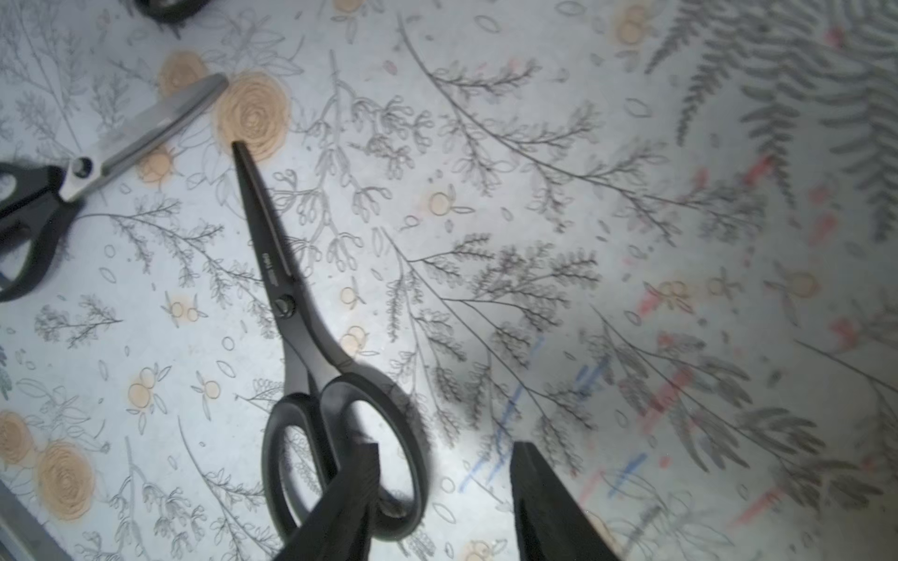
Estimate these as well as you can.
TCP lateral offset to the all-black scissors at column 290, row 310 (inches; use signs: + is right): -3
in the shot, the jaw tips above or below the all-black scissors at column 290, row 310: below
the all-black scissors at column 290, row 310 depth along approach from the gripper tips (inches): 2
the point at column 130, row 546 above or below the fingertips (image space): below
